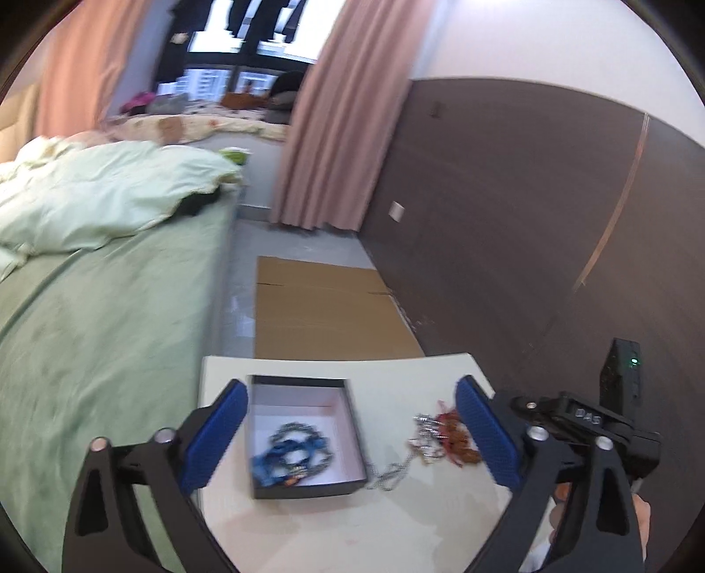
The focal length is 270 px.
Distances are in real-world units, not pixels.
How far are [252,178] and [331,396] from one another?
1605mm

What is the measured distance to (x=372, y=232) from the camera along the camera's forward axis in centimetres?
168.7

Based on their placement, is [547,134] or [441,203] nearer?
[547,134]

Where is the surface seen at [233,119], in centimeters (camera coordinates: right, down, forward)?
(-70.5, -108.2, 122.0)

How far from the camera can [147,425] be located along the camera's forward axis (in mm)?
211

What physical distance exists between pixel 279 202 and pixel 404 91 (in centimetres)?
106.9

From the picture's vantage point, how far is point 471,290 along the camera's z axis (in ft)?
3.024

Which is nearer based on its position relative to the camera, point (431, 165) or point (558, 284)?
point (558, 284)

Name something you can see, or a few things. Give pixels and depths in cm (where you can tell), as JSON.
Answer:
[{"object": "brown bead bracelet", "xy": [454, 434]}, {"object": "silver chain", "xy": [397, 470]}, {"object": "dark wall panel", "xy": [529, 221], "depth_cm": 68.9}, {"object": "blue flower bracelet", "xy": [282, 461]}, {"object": "dark bead bracelet", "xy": [296, 434]}, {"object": "white table", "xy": [353, 520], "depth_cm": 20.9}]

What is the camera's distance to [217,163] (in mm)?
644

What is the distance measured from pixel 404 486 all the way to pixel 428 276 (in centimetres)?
100.1

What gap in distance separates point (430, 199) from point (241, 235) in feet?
3.533

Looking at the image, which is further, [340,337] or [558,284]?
[340,337]

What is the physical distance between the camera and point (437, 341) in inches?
42.34

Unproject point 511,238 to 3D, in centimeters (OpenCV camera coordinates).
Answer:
(51.7, -20.8, 75.9)

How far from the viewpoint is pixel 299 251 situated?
1532 mm

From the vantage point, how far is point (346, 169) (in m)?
1.540

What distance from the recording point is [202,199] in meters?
0.621
